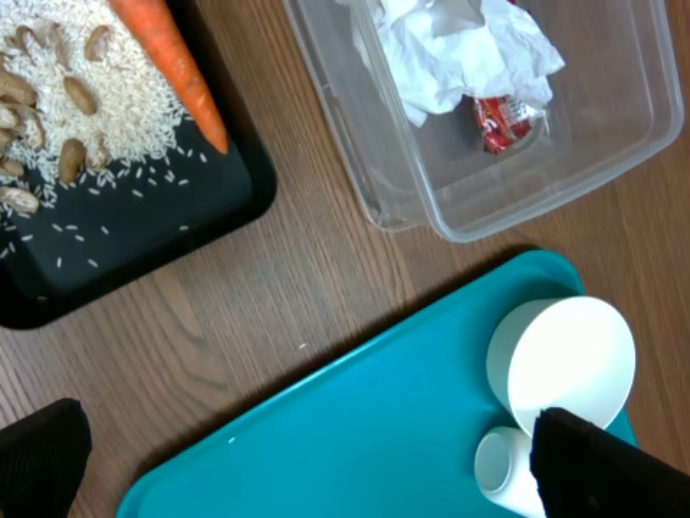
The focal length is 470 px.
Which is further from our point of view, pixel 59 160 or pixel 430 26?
pixel 430 26

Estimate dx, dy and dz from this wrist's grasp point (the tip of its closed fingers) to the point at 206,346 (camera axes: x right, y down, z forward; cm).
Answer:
(-9.2, 2.9, 23.5)

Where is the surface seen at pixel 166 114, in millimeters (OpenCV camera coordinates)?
(-117, -95, 298)

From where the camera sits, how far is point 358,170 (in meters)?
0.353

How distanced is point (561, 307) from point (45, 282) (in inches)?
14.46

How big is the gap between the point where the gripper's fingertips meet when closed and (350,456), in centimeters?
30.6

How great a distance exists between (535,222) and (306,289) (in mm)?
206

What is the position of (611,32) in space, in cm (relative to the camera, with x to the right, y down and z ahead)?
(17.6, -15.0, 32.0)

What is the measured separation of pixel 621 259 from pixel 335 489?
1.074 feet

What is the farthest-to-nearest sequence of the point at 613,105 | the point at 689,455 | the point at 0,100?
the point at 689,455, the point at 613,105, the point at 0,100

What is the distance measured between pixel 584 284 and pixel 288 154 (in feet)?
0.953

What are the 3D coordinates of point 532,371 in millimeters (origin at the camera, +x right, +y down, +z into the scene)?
(145, 88, 373)

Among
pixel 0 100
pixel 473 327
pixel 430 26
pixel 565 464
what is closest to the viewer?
pixel 565 464

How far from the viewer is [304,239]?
34.5cm

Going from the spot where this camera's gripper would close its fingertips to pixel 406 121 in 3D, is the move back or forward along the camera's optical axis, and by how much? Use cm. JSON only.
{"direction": "forward", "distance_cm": 16.7}

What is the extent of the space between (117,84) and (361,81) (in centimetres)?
16.6

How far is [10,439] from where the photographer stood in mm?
69

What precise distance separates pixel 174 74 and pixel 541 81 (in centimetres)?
25.0

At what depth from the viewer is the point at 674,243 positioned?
1.520 ft

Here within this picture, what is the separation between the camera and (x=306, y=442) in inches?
14.21

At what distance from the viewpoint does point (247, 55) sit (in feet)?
1.040

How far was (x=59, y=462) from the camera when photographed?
81 mm

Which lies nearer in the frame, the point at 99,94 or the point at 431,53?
the point at 99,94

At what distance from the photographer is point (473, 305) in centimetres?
39.5

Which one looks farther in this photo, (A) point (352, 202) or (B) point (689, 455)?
(B) point (689, 455)

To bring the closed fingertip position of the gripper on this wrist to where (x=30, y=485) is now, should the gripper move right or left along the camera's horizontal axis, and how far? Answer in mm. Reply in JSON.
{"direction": "left", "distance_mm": 45}

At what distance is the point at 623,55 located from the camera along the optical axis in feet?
1.046
